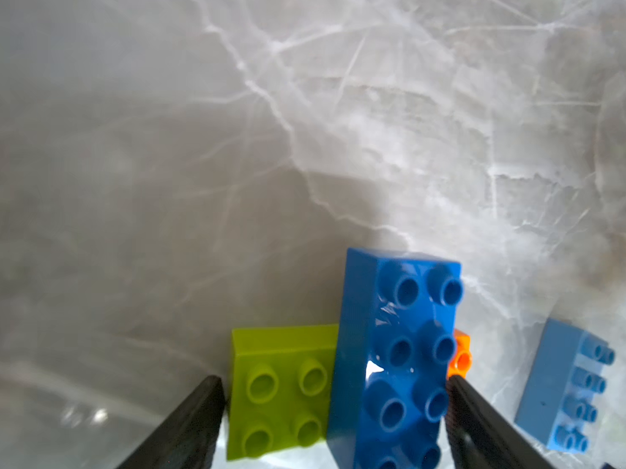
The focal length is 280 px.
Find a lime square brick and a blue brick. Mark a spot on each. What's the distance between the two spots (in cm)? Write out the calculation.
Lime square brick: pixel (282, 357), depth ≈ 8.7 cm
Blue brick: pixel (400, 289), depth ≈ 8.2 cm
Offset across the image ≈ 4.0 cm
Depth offset = 8.7 - 8.2 = 0.5 cm
Straight-line distance = √(offset across the image² + depth offset²) = √(4.0² + 0.5²) = 4.0 cm
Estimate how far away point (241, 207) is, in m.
0.10
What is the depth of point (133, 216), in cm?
8.6
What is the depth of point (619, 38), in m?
0.18
